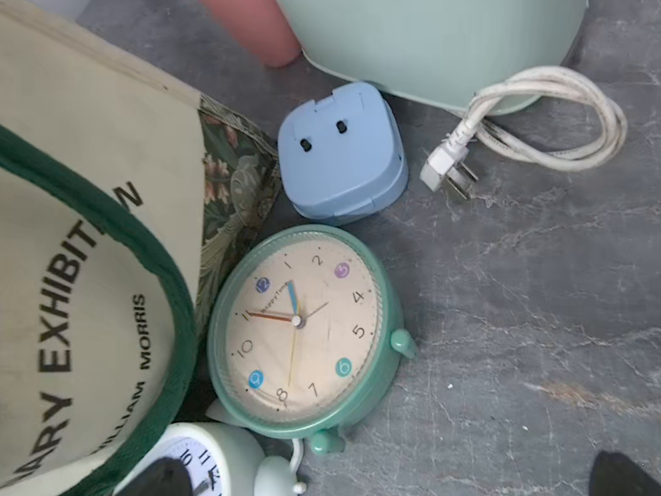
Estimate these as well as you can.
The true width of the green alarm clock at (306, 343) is 12.7 cm.
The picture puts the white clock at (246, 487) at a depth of 24.7 cm.
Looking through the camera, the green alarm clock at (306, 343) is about 25.8 cm away.
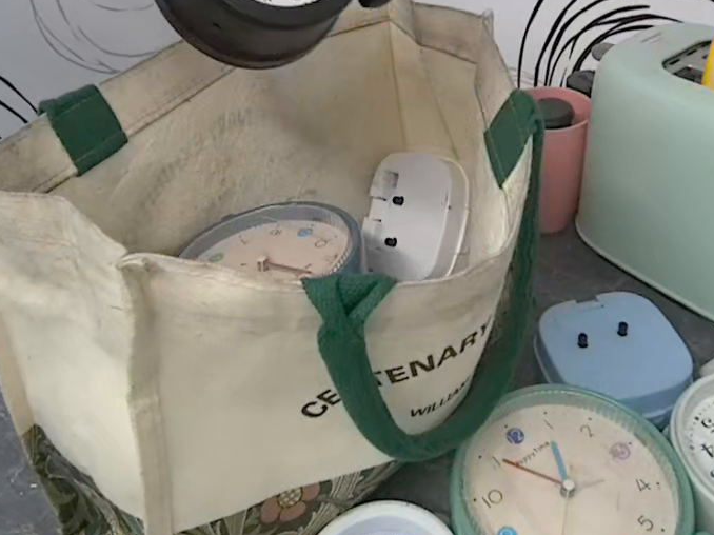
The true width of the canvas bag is 29.1 cm.
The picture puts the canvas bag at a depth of 30.3 cm.
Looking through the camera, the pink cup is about 56.5 cm away.
